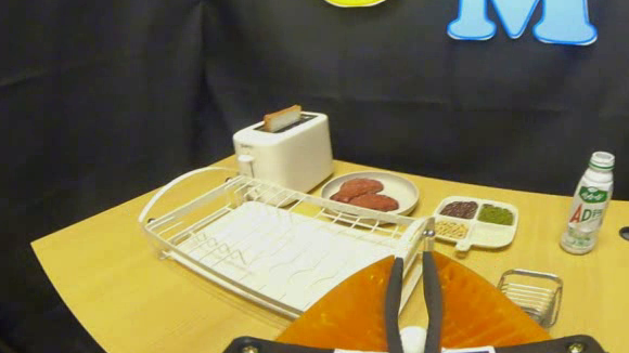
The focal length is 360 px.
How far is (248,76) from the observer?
1.083 metres

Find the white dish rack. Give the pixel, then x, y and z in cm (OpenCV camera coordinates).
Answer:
(256, 238), at (-10.5, 12.5, 61.1)

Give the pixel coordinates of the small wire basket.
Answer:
(531,292)

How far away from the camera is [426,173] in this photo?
907 millimetres

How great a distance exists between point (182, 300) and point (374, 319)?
1.516ft

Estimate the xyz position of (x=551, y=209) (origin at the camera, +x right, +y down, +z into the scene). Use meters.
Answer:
(0.465, 0.097, 0.602)

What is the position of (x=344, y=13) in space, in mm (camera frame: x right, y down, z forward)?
(58, -482, 835)

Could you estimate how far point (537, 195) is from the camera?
66.7 cm

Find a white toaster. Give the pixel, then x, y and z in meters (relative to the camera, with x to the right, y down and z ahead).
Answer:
(282, 148), at (-0.063, -0.059, 0.690)

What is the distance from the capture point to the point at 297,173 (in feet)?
2.447

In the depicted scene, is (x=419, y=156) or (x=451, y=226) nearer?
(x=451, y=226)

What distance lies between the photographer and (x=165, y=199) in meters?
0.797

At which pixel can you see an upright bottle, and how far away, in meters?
(588,204), 0.410 meters

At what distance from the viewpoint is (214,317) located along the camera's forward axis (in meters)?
0.439

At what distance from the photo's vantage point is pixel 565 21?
55.8 cm

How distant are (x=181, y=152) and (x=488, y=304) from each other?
121.1 centimetres

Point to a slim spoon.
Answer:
(414,347)

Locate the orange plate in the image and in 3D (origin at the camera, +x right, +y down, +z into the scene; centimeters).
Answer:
(354, 314), at (0.9, 4.9, 10.3)

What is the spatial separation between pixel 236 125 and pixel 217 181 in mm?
351

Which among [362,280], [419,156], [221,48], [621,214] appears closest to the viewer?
[362,280]

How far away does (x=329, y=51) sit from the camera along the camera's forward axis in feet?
2.968

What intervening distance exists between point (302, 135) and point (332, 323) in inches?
25.58

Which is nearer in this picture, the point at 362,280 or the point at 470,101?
the point at 362,280
